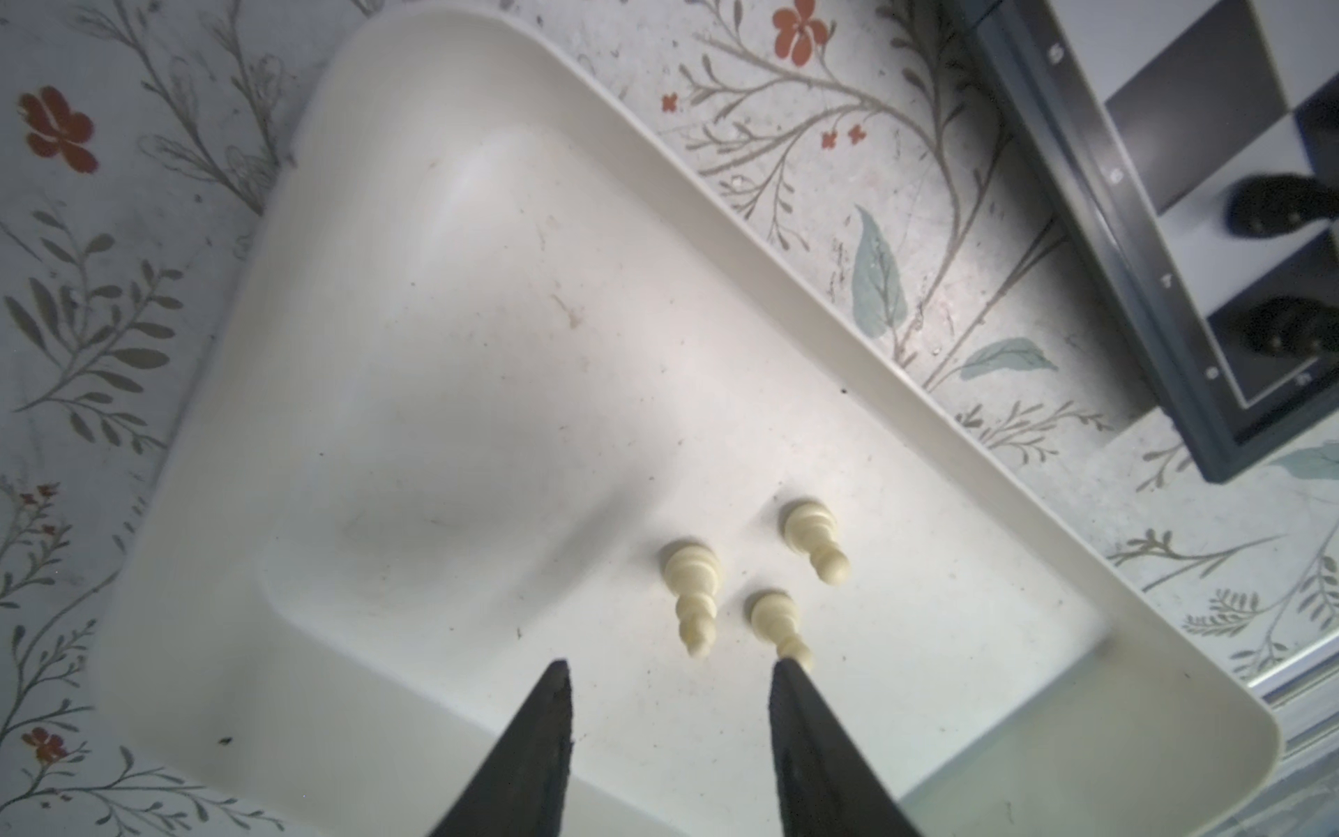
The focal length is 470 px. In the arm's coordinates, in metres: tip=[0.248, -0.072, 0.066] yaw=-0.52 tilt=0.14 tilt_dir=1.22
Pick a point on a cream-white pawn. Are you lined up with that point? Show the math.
Cream-white pawn: pixel (694, 565)
Going straight down, the gripper lands at: (669, 535)
Gap right in the picture ≈ 0.008 m
Gap up in the picture ≈ -0.007 m
Picture right, in the arm's axes = (cos(yaw), sin(yaw)) = (cos(-0.52), sin(-0.52)) = (0.868, -0.497)
Picture up, in the arm's axes = (-sin(yaw), cos(yaw)) = (0.497, 0.868)
Move = gap right × picture right + gap up × picture up = 0.008 × (0.868, -0.497) + (-0.007) × (0.497, 0.868) = (0.003, -0.010) m
New position = tip + move = (0.248, -0.072) + (0.003, -0.010) = (0.251, -0.082) m
Length of the move = √(0.003² + (-0.010)²) = 0.010 m
Lined up (within 0.02 m)? 0.010 < 0.02, so yes
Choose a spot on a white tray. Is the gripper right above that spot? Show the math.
White tray: pixel (532, 376)
Going straight down, the gripper lands at: (669, 535)
Gap right in the picture ≈ -0.037 m
Gap up in the picture ≈ 0.047 m
Picture right, in the arm's axes = (cos(yaw), sin(yaw)) = (cos(-0.52), sin(-0.52)) = (0.868, -0.497)
Picture up, in the arm's axes = (-sin(yaw), cos(yaw)) = (0.497, 0.868)
Move = gap right × picture right + gap up × picture up = -0.037 × (0.868, -0.497) + 0.047 × (0.497, 0.868) = (-0.009, 0.059) m
New position = tip + move = (0.248, -0.072) + (-0.009, 0.059) = (0.239, -0.013) m
Length of the move = √((-0.009)² + 0.059²) = 0.060 m
Lined up (within 0.02 m)? 0.060 ≥ 0.02, so no
